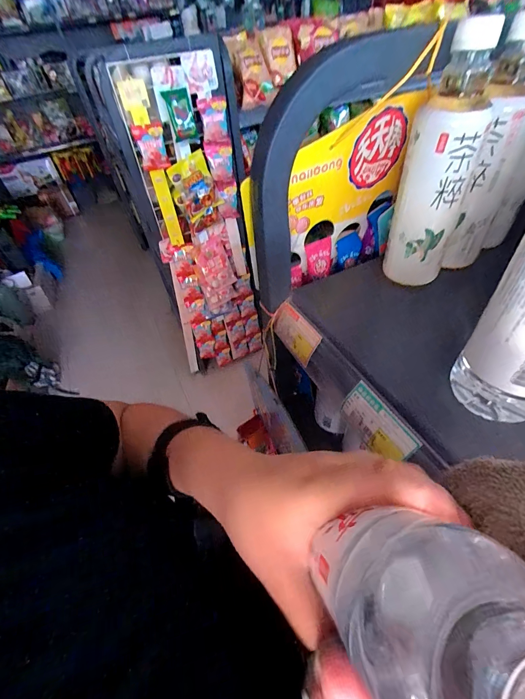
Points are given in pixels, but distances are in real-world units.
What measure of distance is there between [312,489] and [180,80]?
1385 mm

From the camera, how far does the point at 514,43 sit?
26.5cm

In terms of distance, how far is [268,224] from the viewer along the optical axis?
0.31 m

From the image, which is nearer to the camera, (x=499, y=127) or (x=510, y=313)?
(x=510, y=313)

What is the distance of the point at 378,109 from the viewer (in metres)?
0.30

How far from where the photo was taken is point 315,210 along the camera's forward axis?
1.175 feet

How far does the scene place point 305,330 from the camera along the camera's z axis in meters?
0.35

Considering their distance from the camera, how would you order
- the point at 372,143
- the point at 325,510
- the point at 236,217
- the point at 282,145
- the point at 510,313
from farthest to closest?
the point at 236,217
the point at 372,143
the point at 282,145
the point at 510,313
the point at 325,510

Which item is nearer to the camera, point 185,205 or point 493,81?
point 493,81

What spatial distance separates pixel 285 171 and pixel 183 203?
104.5 centimetres

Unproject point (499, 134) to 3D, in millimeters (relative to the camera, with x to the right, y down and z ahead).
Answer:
(212, -192, 282)

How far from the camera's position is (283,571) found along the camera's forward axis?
0.17 m

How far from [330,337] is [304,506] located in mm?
197

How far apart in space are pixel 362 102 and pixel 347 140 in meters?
0.03

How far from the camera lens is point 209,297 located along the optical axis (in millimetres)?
1473

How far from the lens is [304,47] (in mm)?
1398

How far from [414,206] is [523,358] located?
184 mm

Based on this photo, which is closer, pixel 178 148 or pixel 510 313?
pixel 510 313

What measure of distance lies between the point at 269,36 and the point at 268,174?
53.90 inches

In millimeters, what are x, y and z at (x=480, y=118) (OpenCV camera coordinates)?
(176, -186, 254)

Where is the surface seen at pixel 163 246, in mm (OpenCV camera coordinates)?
(-410, -428, 1315)

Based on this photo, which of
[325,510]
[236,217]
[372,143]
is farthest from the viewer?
[236,217]

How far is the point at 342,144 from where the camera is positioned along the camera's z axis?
31.1cm
